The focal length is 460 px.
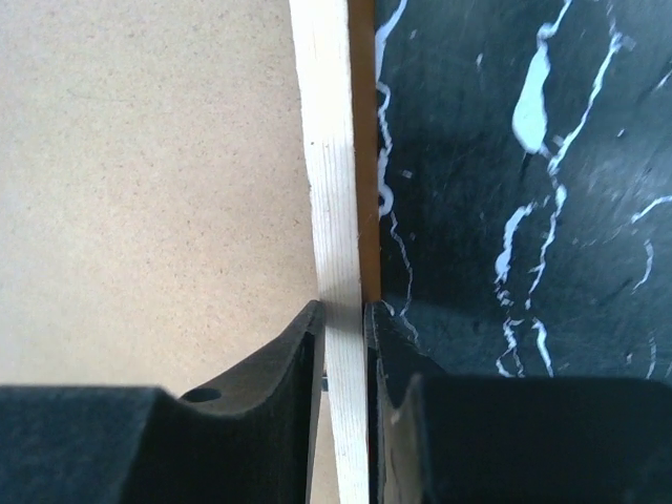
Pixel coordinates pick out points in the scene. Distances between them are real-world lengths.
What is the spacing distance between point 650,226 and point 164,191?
156mm

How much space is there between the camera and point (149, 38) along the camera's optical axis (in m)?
0.143

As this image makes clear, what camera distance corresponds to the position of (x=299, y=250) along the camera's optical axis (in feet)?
0.519

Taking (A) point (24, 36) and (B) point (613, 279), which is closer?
(B) point (613, 279)

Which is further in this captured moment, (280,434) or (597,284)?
(597,284)

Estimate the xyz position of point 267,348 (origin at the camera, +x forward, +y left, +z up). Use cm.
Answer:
(10.1, 1.5, -2.1)

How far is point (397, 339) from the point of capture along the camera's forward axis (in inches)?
4.09

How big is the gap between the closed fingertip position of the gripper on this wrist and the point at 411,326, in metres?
0.030

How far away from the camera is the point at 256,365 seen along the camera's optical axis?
3.57 inches

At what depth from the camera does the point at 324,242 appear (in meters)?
0.142

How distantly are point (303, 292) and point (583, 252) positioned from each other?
9.3 cm

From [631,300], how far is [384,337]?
81 mm

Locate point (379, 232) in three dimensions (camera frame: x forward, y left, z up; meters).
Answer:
(0.152, -0.015, 0.006)

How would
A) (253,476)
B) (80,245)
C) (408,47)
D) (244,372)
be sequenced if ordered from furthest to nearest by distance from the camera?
(80,245)
(408,47)
(244,372)
(253,476)

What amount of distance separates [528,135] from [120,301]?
0.179 metres

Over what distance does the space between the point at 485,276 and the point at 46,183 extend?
0.172 metres

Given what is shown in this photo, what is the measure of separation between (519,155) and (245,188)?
8.7 centimetres

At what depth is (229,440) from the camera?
48mm

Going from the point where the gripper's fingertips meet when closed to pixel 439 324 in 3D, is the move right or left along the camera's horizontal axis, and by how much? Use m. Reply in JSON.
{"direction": "right", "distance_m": 0.034}

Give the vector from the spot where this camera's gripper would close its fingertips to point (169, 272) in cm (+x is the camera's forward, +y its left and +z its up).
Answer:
(3.7, 6.9, 1.1)

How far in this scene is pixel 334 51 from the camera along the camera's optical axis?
4.71 inches

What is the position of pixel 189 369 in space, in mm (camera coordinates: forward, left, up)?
(212, 66, -54)

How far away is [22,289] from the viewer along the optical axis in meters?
0.232

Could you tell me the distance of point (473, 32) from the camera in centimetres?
11.4

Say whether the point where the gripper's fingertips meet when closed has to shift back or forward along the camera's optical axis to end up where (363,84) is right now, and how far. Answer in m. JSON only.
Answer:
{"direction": "back", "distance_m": 0.024}

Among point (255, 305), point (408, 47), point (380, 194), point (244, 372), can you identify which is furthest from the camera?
point (255, 305)
